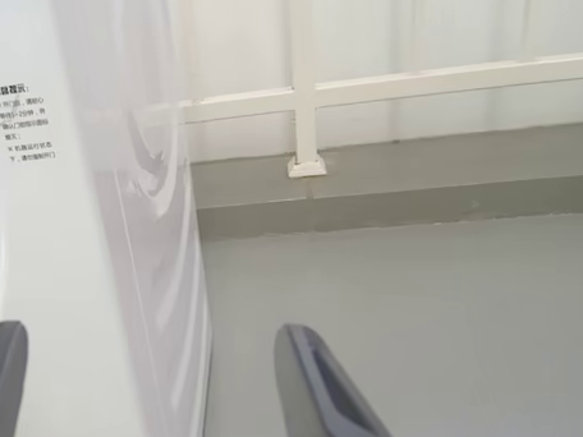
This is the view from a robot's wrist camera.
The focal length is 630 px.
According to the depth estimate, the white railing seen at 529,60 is 1192 millimetres from the camera.
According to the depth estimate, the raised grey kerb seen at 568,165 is 1187 millimetres from the camera.
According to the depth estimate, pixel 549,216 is 1167 millimetres from the camera.
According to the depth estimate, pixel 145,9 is 528 millimetres from the camera.
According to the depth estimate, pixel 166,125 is 594 millimetres from the camera.
